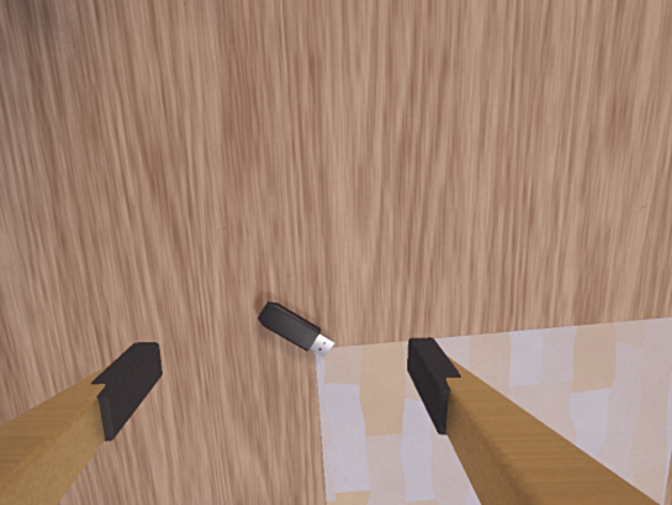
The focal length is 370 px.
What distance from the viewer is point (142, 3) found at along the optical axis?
0.199 metres

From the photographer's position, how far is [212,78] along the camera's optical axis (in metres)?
0.210

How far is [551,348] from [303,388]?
17.8 centimetres

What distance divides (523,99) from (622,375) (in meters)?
0.211

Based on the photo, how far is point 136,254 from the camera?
223mm

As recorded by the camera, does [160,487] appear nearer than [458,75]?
No

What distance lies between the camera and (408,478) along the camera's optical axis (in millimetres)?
275

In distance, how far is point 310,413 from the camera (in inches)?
10.10

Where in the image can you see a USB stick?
(294,329)

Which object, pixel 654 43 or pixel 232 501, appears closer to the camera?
pixel 654 43

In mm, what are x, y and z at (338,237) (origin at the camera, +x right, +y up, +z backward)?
(1, 9, -236)

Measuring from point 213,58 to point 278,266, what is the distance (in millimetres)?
127

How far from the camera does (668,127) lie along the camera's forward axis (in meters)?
0.246

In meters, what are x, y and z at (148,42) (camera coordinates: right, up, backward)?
(-0.106, 0.118, -0.203)

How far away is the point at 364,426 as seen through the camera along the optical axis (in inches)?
10.34

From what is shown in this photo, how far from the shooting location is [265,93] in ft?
0.705

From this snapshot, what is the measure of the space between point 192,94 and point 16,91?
0.098 m

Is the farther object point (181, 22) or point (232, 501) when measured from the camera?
point (232, 501)
